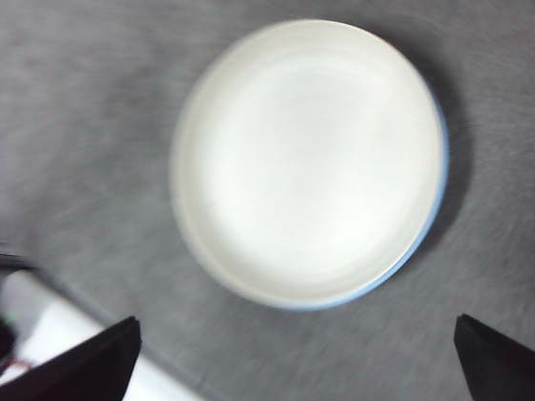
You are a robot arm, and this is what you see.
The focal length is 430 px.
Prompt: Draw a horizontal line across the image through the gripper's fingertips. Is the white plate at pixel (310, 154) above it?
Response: yes

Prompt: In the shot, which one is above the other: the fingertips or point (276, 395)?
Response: the fingertips

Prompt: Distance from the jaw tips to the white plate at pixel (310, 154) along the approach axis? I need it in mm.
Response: 217 mm

